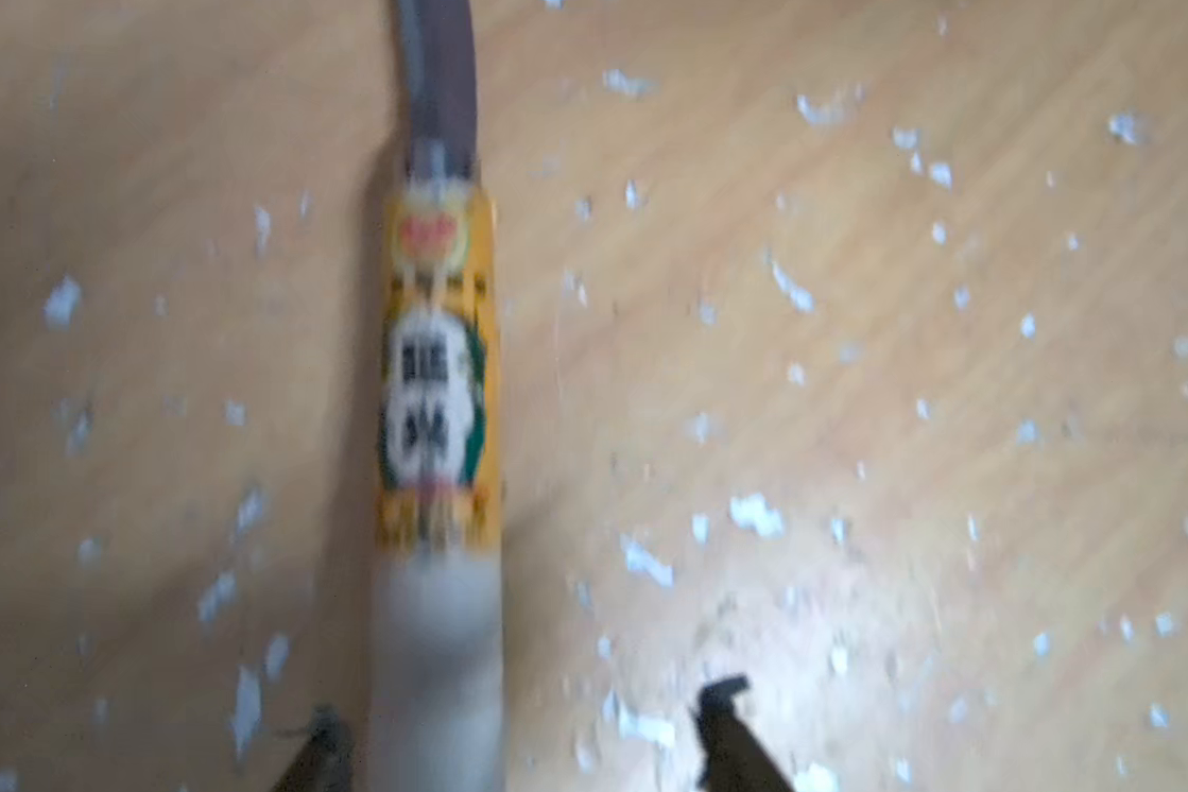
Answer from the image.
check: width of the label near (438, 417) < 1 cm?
No
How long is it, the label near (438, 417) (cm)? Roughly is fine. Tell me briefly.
6 cm end to end.
